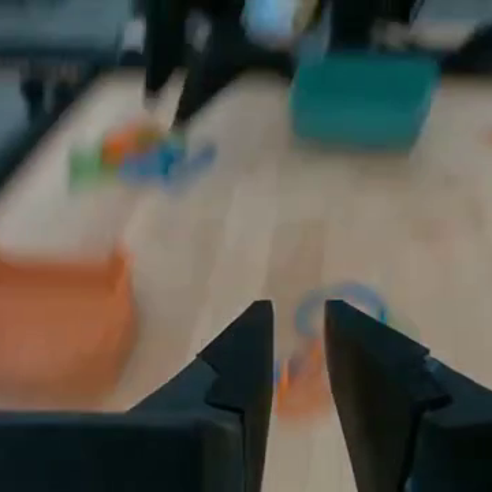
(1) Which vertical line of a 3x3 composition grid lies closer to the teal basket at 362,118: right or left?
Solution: Right
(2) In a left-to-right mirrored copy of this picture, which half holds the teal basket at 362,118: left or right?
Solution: Left
